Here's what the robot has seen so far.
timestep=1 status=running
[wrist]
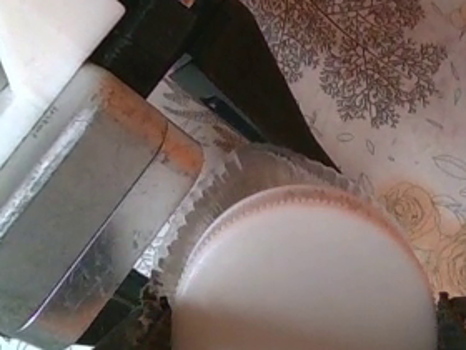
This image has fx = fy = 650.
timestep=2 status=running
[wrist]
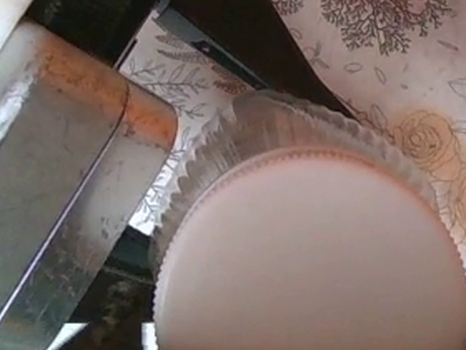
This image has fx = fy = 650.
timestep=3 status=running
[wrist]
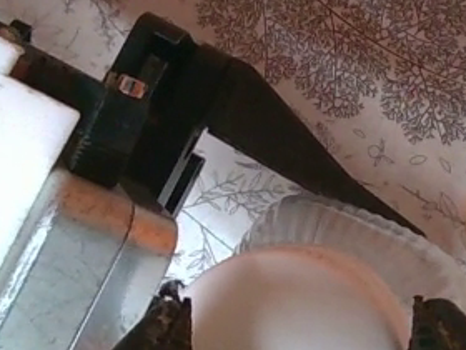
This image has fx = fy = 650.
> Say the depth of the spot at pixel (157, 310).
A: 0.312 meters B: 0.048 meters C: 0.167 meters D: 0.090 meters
D
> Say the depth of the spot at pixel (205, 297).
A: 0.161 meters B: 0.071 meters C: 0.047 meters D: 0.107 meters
D
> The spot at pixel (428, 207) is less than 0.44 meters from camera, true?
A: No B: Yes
B
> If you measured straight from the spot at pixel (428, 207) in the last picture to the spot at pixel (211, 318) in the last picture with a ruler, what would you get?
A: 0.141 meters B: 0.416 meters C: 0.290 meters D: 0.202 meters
D
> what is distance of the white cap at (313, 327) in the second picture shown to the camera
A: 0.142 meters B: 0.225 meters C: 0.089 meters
C
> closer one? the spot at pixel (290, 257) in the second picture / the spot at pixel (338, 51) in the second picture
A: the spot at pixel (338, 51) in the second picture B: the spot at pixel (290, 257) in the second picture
B
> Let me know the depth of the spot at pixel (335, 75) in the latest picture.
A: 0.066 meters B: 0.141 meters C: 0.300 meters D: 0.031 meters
C
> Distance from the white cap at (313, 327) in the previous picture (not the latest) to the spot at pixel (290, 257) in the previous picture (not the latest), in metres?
0.010 meters.
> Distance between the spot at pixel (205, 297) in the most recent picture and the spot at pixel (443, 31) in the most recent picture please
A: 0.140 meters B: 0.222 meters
B
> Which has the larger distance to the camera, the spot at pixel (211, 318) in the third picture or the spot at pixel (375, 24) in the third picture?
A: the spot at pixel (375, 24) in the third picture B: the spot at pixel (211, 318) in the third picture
A
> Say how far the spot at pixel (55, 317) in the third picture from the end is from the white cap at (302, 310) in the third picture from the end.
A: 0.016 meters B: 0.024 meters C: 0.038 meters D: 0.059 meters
C
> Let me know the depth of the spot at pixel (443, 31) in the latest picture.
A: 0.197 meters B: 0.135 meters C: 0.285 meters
C
